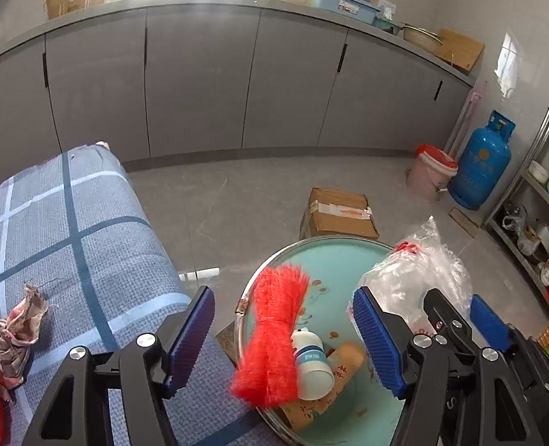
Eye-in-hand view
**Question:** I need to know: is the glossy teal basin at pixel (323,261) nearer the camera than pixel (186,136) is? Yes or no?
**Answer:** yes

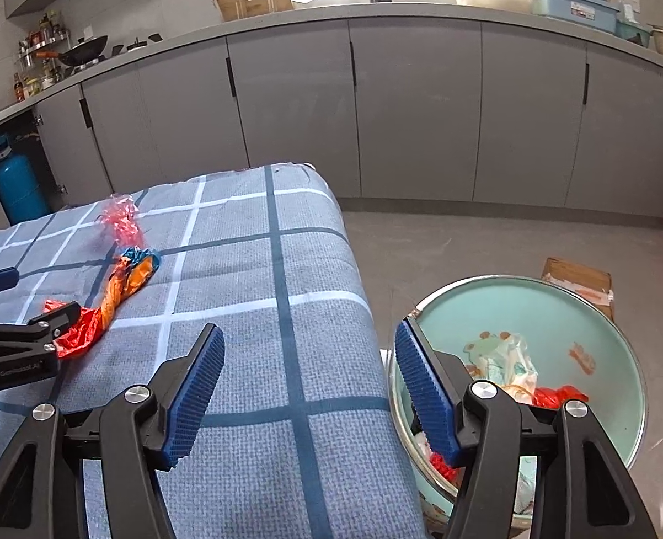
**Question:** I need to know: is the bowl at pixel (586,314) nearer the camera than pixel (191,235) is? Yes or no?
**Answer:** yes

